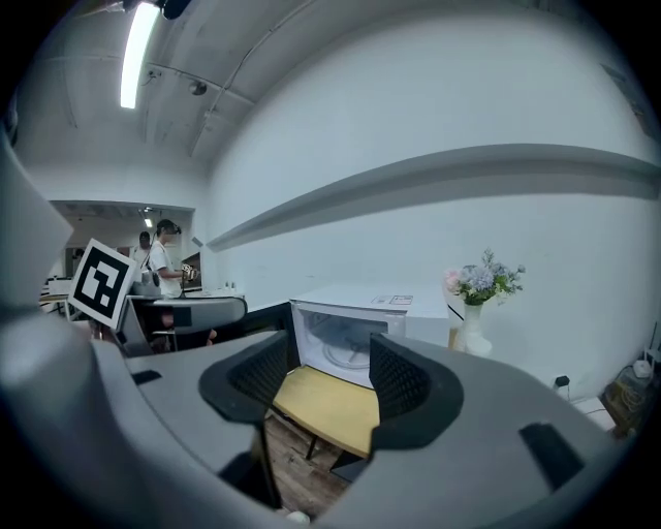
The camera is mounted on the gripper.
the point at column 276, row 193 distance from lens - 105.3 centimeters
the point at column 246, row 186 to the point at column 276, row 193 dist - 58.2 centimeters
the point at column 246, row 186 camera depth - 135.3 centimeters
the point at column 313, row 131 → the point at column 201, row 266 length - 309.0 centimeters
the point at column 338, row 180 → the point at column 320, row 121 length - 49.3 centimeters
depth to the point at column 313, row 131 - 83.8 centimeters
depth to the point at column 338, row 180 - 74.6 centimeters
